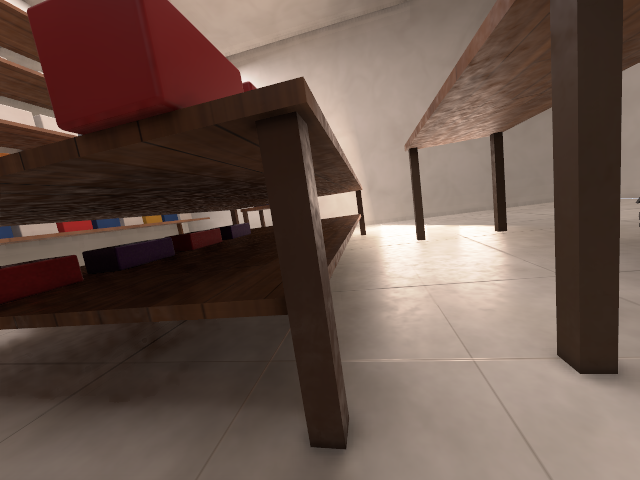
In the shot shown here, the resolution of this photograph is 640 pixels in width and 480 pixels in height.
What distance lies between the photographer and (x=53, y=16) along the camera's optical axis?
1.060 ft

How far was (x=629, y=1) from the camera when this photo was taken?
0.56 metres

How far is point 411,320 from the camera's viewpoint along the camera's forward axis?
77.4 centimetres

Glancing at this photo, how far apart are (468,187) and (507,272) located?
3.03 metres

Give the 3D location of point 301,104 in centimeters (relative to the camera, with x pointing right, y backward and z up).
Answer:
(-2.3, -31.2, 17.1)

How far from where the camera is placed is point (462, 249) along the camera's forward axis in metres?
1.56

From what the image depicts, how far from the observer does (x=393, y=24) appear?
3.47 m

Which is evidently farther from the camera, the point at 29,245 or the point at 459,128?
the point at 29,245

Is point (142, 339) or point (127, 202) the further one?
point (127, 202)

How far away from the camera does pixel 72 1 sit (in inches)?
12.38

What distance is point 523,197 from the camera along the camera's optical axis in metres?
3.49

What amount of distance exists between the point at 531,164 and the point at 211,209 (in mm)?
4169

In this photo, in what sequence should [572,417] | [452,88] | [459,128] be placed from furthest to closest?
[459,128]
[452,88]
[572,417]

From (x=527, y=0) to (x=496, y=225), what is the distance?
1.78 meters

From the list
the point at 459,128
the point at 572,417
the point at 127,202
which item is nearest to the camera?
the point at 572,417

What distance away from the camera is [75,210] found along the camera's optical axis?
1009 millimetres

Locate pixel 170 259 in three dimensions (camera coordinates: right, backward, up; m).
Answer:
(-0.701, -1.157, -0.091)

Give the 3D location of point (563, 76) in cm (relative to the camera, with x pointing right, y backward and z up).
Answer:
(43.1, -43.7, 28.9)

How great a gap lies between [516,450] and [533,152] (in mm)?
4288

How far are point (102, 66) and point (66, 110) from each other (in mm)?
85

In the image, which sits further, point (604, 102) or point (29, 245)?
point (29, 245)

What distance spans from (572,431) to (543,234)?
171.4 centimetres

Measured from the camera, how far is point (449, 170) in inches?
142.43
